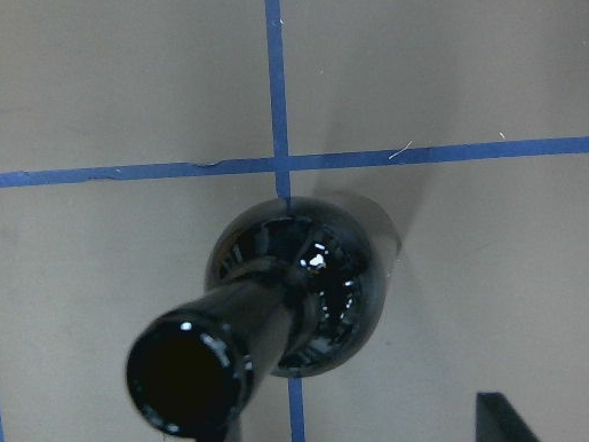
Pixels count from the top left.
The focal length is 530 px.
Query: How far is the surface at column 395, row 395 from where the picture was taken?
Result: Roughly 0.364 m from the viewpoint.
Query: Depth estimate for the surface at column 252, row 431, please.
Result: 0.387 m or so.
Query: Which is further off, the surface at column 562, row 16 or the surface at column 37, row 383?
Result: Probably the surface at column 37, row 383.
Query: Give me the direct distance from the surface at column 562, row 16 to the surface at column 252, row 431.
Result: Close to 0.347 m.
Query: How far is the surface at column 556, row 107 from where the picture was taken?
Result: About 0.322 m.
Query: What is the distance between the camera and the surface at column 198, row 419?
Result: I'd say 0.142 m.
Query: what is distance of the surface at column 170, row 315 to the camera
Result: Depth: 0.146 m.
